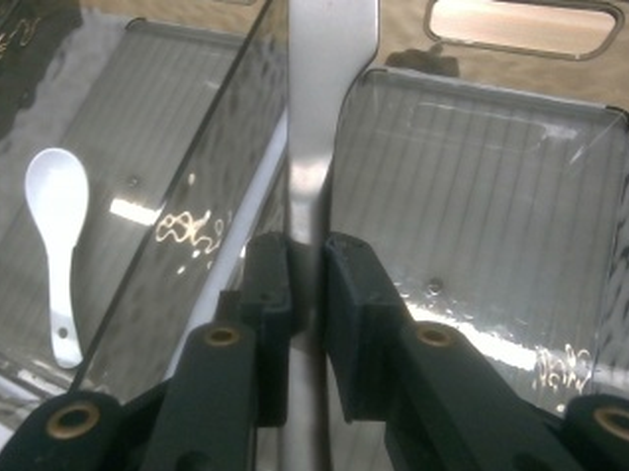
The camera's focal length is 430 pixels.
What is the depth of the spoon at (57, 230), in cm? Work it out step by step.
Actual size: about 13.0 cm
Opposite edges: (57, 149), (57, 363)
Size in the image = 363 - 149 = 214 px
Distance from the camera = focal length * actual size / size in the image = 430 * 13.0 / 214 = 26.1 cm
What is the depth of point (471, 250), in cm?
22.5
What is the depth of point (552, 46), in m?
0.216
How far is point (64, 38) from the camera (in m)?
0.284
